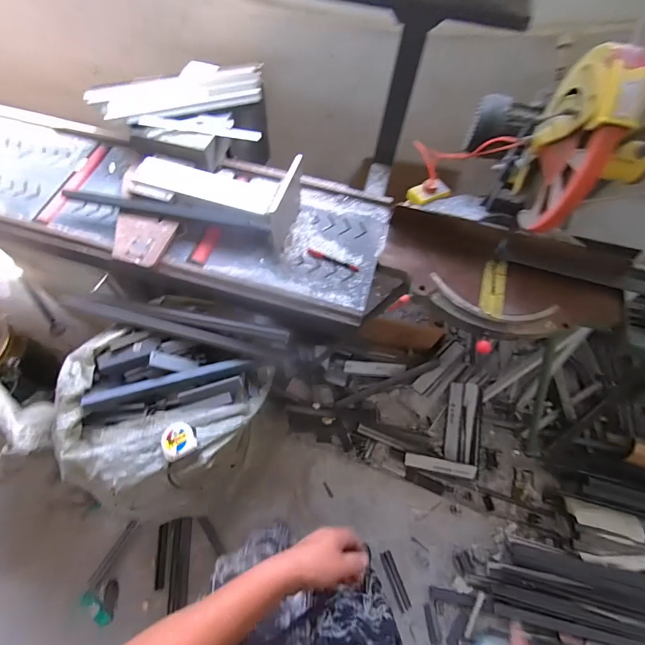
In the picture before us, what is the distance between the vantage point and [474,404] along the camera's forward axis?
4.856ft

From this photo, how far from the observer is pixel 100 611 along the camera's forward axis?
1181 mm

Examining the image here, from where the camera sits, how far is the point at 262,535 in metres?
0.741

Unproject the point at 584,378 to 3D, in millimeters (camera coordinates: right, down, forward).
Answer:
(1068, 220, 1617)

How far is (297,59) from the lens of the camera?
4.475ft

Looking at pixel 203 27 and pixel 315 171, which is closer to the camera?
pixel 203 27

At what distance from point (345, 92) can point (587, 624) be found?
1.879 m

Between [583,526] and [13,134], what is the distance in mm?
2168

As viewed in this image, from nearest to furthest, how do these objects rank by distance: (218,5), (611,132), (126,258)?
1. (611,132)
2. (126,258)
3. (218,5)

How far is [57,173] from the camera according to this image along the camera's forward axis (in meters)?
1.029

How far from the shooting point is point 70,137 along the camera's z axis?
3.574 ft

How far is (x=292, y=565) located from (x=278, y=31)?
1.576 m

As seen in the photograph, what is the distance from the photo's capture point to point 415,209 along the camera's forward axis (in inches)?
37.16

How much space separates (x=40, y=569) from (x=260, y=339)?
1.017 meters

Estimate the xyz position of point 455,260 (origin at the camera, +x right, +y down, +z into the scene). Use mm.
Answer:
(346, -165, 1001)

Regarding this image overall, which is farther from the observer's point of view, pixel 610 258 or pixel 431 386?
pixel 431 386

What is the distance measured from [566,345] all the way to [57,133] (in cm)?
181.9

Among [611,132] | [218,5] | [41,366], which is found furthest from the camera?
[41,366]

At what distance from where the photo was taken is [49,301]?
1.549 metres

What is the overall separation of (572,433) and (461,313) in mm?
975

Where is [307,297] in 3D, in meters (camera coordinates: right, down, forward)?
(-0.036, -0.061, 0.870)

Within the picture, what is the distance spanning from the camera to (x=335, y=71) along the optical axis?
1.330 metres

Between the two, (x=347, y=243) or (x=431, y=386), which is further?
(x=431, y=386)
